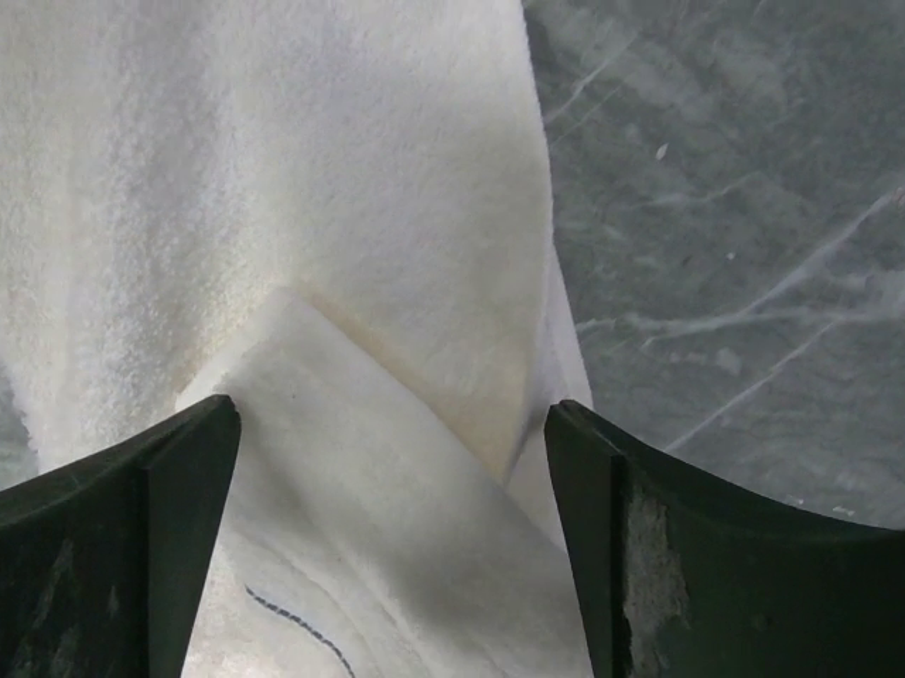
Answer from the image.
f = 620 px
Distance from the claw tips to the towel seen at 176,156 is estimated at 8.2 centimetres.
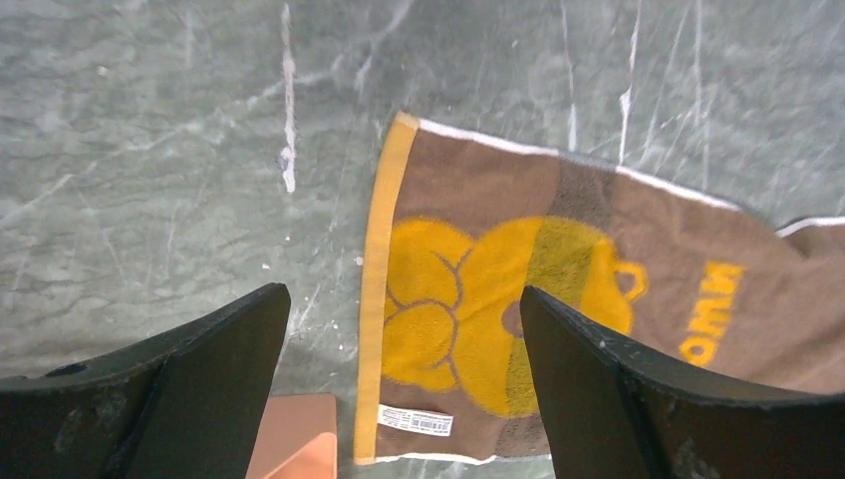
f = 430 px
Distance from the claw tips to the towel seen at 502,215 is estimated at 16.2 centimetres.
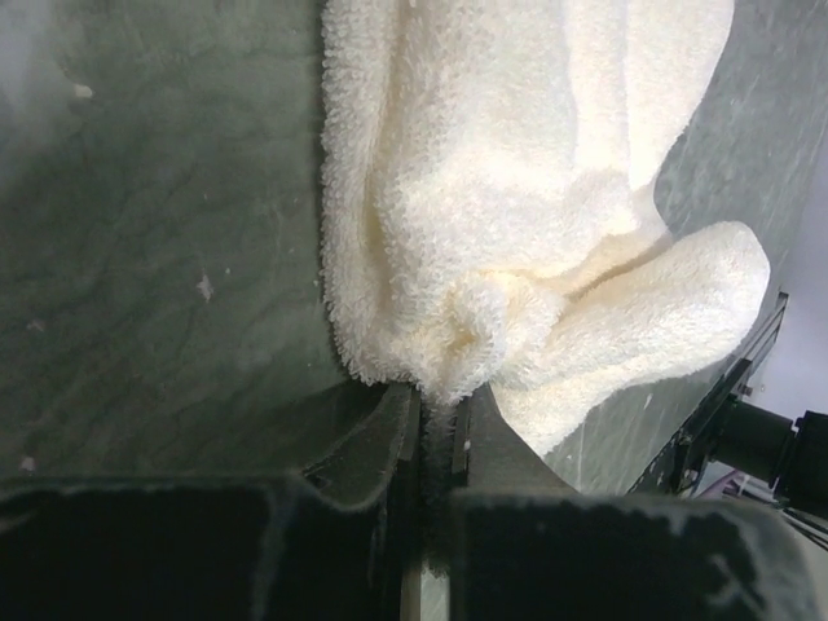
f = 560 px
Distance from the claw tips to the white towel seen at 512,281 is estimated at 3.2 centimetres.
